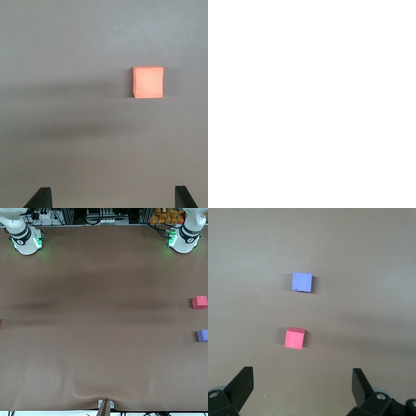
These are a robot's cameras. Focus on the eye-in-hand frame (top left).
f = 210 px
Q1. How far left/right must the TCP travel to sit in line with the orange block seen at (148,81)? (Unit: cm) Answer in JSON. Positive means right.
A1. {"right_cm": 6}

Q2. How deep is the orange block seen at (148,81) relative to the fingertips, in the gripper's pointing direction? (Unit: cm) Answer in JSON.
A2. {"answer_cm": 29}

